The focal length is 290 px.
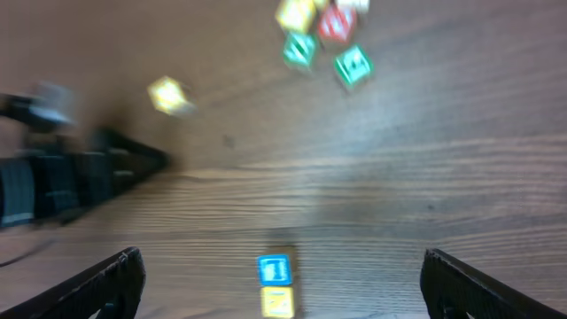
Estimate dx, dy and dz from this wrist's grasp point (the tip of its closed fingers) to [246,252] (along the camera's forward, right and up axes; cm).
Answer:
(23.2, -3.9, -7.3)

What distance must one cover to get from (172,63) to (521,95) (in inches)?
14.78

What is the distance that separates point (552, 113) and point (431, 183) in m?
0.116

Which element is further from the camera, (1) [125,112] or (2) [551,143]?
(1) [125,112]

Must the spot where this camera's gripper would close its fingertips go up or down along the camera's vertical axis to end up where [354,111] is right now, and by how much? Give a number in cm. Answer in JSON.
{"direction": "up", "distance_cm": 8.4}

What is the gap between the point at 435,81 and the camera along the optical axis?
0.278 m

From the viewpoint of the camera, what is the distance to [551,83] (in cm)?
25.2

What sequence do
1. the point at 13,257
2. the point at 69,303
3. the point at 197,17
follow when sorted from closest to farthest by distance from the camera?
the point at 69,303 → the point at 197,17 → the point at 13,257

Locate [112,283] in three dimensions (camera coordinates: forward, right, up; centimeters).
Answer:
(7.8, -4.6, -3.4)

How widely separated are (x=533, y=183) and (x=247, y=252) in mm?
286

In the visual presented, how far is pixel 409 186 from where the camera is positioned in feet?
0.926

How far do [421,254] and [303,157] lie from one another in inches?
5.93

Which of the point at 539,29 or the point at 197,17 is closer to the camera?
the point at 539,29

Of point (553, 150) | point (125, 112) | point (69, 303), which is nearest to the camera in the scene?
point (69, 303)

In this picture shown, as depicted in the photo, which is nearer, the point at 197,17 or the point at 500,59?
the point at 500,59

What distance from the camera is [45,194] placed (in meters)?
0.240

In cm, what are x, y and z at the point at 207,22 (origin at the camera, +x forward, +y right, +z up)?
(34.9, -8.9, 16.6)

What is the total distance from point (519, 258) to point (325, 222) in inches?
6.90

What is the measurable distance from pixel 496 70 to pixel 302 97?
0.184 meters

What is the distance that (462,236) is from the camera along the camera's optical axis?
269 millimetres

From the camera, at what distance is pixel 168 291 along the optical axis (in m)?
0.353

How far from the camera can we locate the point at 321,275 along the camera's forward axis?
0.303m

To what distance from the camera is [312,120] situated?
12.22 inches

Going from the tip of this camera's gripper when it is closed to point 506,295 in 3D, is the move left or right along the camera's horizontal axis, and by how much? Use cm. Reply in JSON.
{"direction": "right", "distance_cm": 5.0}

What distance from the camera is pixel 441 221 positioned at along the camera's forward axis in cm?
27.3

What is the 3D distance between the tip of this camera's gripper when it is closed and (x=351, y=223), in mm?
217

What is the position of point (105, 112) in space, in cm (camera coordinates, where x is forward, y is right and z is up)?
(38.8, -23.9, 6.2)
